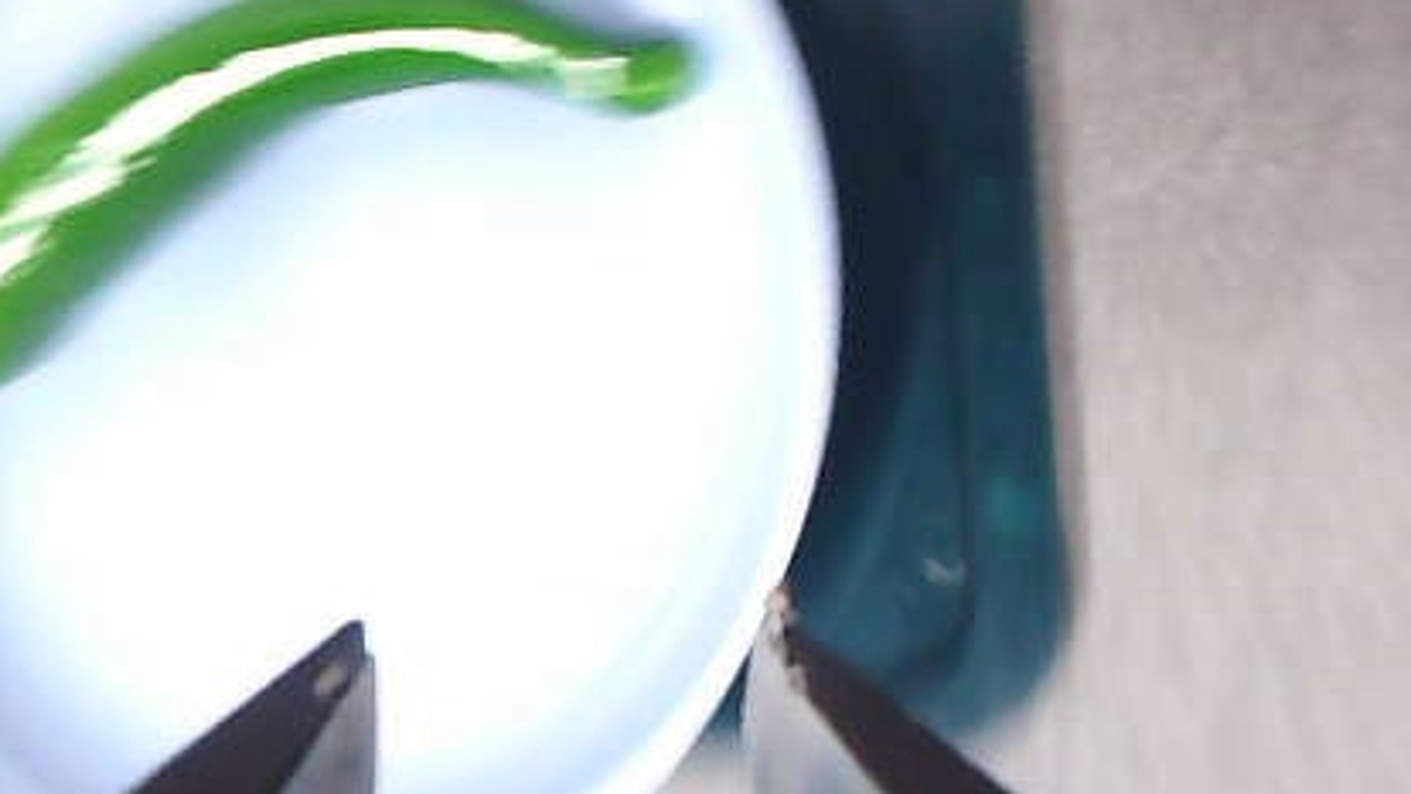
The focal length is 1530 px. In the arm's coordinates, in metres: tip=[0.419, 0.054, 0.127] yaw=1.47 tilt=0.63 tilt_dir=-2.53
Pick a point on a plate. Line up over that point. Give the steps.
Plate: pixel (465, 376)
Spot straight below the gripper: (897, 631)
Error right in the picture ≈ -0.069 m
Error up in the picture ≈ 0.038 m
Picture right, in the arm's axes = (cos(yaw), sin(yaw)) = (cos(1.47), sin(1.47)) = (0.101, 0.995)
Picture up, in the arm's axes = (-sin(yaw), cos(yaw)) = (-0.995, 0.101)
Move = error right · picture right + error up · picture up = -0.069 · (0.101, 0.995) + 0.038 · (-0.995, 0.101) = (-0.045, -0.065) m
Goal = tip + move = (0.419, 0.054) + (-0.045, -0.065) = (0.374, -0.011) m
Length of the move = √((-0.045)² + (-0.065)²) = 0.079 m
Already lined up (within 0.02 m)? 0.079 ≥ 0.02, so no
